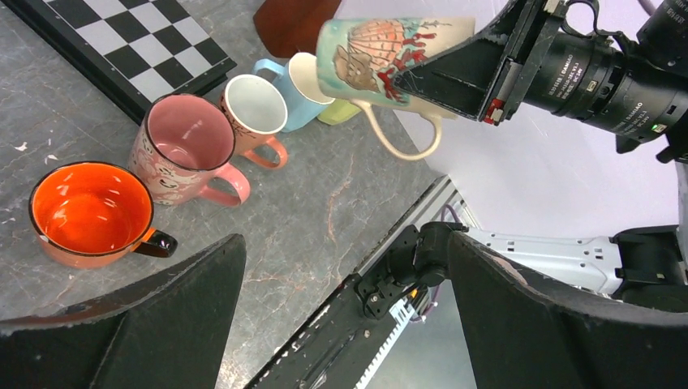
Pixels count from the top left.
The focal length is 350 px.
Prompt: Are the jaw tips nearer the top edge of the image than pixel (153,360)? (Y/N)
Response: Y

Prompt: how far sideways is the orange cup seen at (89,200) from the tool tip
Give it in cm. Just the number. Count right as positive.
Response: -26.8

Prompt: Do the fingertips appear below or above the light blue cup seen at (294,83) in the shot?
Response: below

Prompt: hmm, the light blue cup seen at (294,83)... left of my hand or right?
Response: left

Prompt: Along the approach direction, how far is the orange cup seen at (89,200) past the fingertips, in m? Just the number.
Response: 0.147

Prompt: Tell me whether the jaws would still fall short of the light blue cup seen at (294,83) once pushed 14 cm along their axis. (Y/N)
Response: Y

